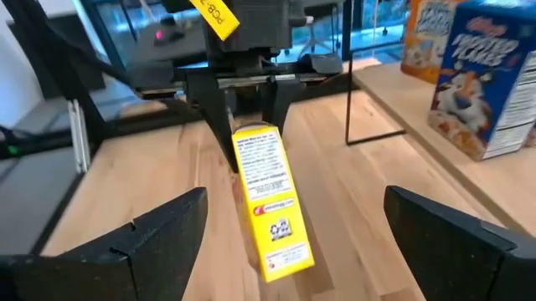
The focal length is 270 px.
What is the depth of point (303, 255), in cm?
21.8
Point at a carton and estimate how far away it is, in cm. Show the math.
Location: (276, 232)
Opposite edges: (247, 126), (285, 275)
Size in the image = sqrt((285 - 247)^2 + (275 - 126)^2) = 154 px
Physical size: about 12.3 cm
Distance = focal length * physical size / size in the image = 270 * 12.3 / 154 = 21.6 cm
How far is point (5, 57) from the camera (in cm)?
254.8
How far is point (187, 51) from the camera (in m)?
0.931
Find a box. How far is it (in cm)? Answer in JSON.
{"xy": [482, 113], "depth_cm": 22.5}
